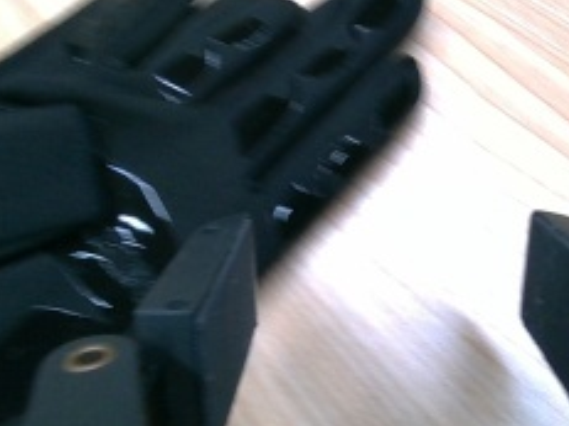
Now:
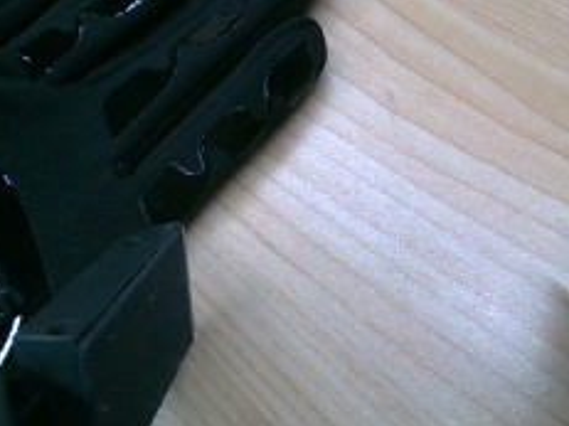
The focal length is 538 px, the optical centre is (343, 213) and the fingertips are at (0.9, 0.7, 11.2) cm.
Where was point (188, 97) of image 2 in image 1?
[305, 123]
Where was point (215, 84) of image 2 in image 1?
[327, 112]
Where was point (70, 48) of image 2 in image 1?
[200, 71]
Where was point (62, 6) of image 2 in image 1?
[192, 32]
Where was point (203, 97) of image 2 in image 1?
[317, 123]
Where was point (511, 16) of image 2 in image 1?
out of view
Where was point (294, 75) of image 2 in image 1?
[394, 106]
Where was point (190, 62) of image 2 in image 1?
[307, 91]
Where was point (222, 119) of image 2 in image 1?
[336, 145]
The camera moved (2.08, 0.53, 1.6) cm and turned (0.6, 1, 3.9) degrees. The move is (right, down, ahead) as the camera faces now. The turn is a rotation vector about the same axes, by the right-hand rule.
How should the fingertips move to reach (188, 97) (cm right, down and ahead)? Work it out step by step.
Match in image 1: (305, 123)
Lens distortion: small
With the camera's turn undone = (305, 123) rotated by (-0.6, -1, -3.9) degrees = (290, 132)
Disparity in x = 290 - 188 = 102 px
Pixels from centre = 290 - 343 = -53 px
Depth = (focal length × move right - pixels from centre × move ahead) / disparity = (538 × 2.08 - (-53) × 1.6) / 102 = (1119.04 - (-84.8)) / 102 = 1203.84 / 102 = 11.8 cm
Right of the camera = (x - centre x) × depth / focal length = (188 - 343) × 11.8 / 538 = -3.4 cm
Down from the camera = (y - centre y) × depth / focal length = (97 - 213) × 11.8 / 538 = -2.5 cm
Offset = (right, down, depth) - fingertips = (-3.4, -2.5, 11.8) - (0.9, 0.7, 11.2) = (-4.3, -3.2, 0.6) cm
If I closed now, would that point be between the fingertips? no
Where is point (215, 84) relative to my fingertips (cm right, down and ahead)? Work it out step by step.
Match in image 1: (327, 112)
Lens distortion: small
With the camera's turn undone = (327, 112) rotated by (-0.6, -1, -3.9) degrees = (311, 119)
Disparity in x = 311 - 215 = 96 px
Pixels from centre = 311 - 343 = -32 px
Depth = (focal length × move right - pixels from centre × move ahead) / disparity = (538 × 2.08 - (-32) × 1.6) / 96 = (1119.04 - (-51.2)) / 96 = 1170.24 / 96 = 12.2 cm
Right of the camera = (x - centre x) × depth / focal length = (215 - 343) × 12.2 / 538 = -2.9 cm
Down from the camera = (y - centre y) × depth / focal length = (84 - 213) × 12.2 / 538 = -2.9 cm
Offset = (right, down, depth) - fingertips = (-2.9, -2.9, 12.2) - (0.9, 0.7, 11.2) = (-3.8, -3.6, 1.0) cm
If I closed now, would that point be between the fingertips? no
